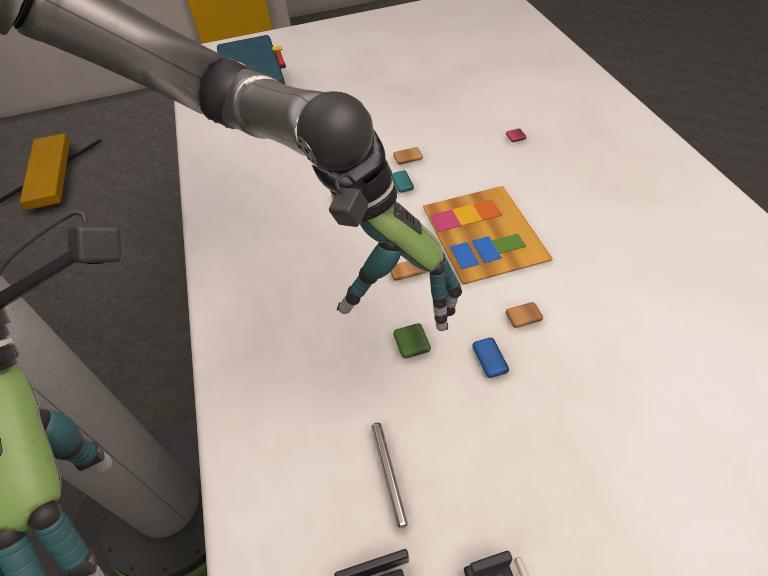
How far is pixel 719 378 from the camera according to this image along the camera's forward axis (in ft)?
2.42

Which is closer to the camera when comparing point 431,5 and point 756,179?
point 431,5

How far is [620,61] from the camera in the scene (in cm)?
263.1

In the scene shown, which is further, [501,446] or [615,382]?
[615,382]

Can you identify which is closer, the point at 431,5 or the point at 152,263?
the point at 431,5

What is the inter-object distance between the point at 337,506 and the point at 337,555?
0.183 ft

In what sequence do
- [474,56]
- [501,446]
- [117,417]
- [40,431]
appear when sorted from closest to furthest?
1. [40,431]
2. [501,446]
3. [117,417]
4. [474,56]

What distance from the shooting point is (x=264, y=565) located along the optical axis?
62.7cm

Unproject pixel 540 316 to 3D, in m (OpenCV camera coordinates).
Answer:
(0.236, 0.043, 0.811)

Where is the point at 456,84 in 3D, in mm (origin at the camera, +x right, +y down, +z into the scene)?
(170, -476, 1260)

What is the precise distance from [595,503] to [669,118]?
2166 mm

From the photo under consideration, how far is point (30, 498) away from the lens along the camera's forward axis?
0.31 m

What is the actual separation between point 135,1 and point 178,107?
5.295ft

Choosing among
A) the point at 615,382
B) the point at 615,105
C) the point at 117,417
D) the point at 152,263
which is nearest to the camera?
the point at 615,382

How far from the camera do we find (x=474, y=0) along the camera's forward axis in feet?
5.04

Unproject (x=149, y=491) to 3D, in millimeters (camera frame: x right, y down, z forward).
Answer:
(-464, 402, 1065)

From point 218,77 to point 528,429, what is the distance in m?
0.63

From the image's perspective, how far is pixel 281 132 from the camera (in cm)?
56.3

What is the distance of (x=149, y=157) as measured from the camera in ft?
7.83

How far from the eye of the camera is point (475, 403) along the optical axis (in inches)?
29.10

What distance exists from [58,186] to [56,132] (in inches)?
21.15

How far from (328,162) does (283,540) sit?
44.6 cm

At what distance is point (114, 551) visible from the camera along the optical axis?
3.943ft
